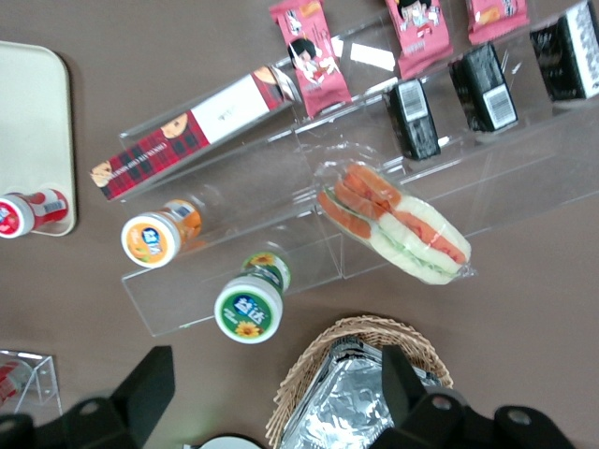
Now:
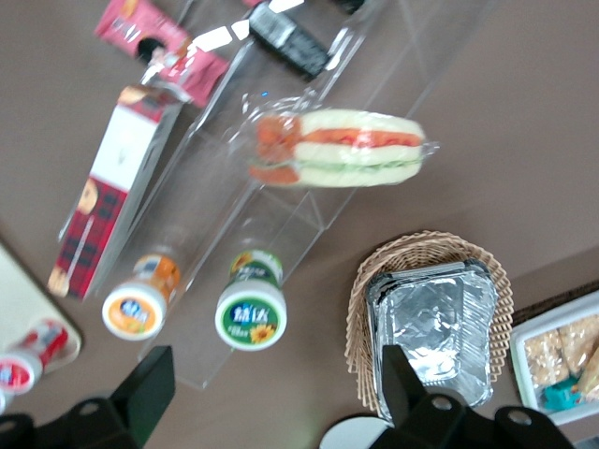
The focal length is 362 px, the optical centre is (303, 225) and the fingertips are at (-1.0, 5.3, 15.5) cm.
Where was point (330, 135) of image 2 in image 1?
[410, 220]
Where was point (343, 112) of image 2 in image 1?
[430, 208]
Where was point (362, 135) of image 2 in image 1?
[431, 233]
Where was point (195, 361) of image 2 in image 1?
[164, 310]
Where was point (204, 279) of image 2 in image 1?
[220, 252]
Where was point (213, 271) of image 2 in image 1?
[232, 251]
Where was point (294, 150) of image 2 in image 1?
[381, 216]
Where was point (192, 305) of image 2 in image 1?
[196, 265]
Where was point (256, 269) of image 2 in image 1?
[273, 276]
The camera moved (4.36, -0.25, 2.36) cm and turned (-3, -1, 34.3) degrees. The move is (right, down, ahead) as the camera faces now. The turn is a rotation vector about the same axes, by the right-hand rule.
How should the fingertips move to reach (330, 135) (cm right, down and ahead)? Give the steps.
In image 1: (410, 220)
Lens distortion: small
With the camera's turn undone = (410, 220) rotated by (3, 1, -34.3) degrees = (390, 140)
Parallax in x = 390 - 330 = 60 px
Pixels from centre = 390 - 303 = 87 px
Depth = (focal length * move right - pixels from centre * move ahead) / parallax = (362 * 4.36 - 87 * 2.36) / 60 = (1578.32 - 205.32) / 60 = 1373 / 60 = 22.9 cm
Right of the camera = (x - centre x) * depth / focal length = (330 - 303) * 22.9 / 362 = 1.7 cm
Down from the camera = (y - centre y) * depth / focal length = (135 - 225) * 22.9 / 362 = -5.7 cm
Offset = (right, down, depth) - fingertips = (1.7, -5.7, 22.9) - (-1.0, 5.3, 15.5) = (2.7, -11.0, 7.4) cm
Is that point where the fingertips would close? no
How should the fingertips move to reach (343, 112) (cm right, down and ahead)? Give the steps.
In image 1: (430, 208)
Lens distortion: small
With the camera's turn undone = (430, 208) rotated by (3, 1, -34.3) degrees = (400, 118)
Parallax in x = 400 - 343 = 57 px
Pixels from centre = 400 - 303 = 97 px
Depth = (focal length * move right - pixels from centre * move ahead) / parallax = (362 * 4.36 - 97 * 2.36) / 57 = (1578.32 - 228.92) / 57 = 1349.4 / 57 = 23.7 cm
Right of the camera = (x - centre x) * depth / focal length = (343 - 303) * 23.7 / 362 = 2.6 cm
Down from the camera = (y - centre y) * depth / focal length = (112 - 225) * 23.7 / 362 = -7.4 cm
Offset = (right, down, depth) - fingertips = (2.6, -7.4, 23.7) - (-1.0, 5.3, 15.5) = (3.6, -12.7, 8.2) cm
Is that point where the fingertips would close? no
